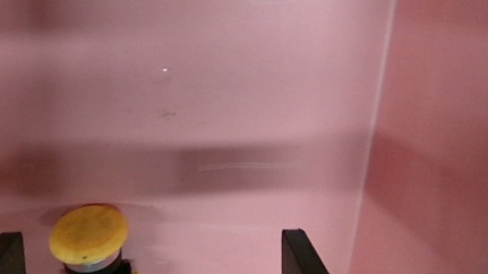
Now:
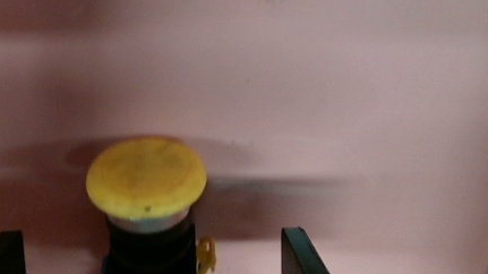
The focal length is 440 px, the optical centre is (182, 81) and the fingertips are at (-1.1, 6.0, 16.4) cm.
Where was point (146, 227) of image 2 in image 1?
[89, 268]
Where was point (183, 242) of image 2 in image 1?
out of view
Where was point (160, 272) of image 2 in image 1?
out of view
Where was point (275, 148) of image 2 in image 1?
[181, 209]
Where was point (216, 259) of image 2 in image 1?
out of view
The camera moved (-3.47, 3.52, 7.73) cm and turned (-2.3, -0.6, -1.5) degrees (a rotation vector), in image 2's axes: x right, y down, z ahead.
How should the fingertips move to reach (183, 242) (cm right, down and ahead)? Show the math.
Same point in image 1: out of view, so can't triangulate
Estimated depth ≈ 14.7 cm
Right of the camera = (x − centre x) × depth ÷ focal length = (183 − 182) × 14.7 ÷ 440 = 0.0 cm
Down from the camera = (y − centre y) × depth ÷ focal length = (242 − 81) × 14.7 ÷ 440 = 5.4 cm
Offset = (right, down, depth) − fingertips = (0.0, 5.4, 14.7) − (-1.1, 6.0, 16.4) = (1.1, -0.6, -1.7) cm
Between the fingers? yes
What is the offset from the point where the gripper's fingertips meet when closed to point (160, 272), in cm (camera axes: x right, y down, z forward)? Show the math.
Same point in image 1: out of view, so can't triangulate
Estimated depth ≈ 14.7 cm
Right of the camera = (x − centre x) × depth ÷ focal length = (160 − 182) × 14.7 ÷ 440 = -0.7 cm
Down from the camera = (y − centre y) × depth ÷ focal length = (272 − 81) × 14.7 ÷ 440 = 6.4 cm
Offset = (right, down, depth) − fingertips = (-0.7, 6.4, 14.7) − (-1.1, 6.0, 16.4) = (0.4, 0.4, -1.7) cm
Between the fingers? yes
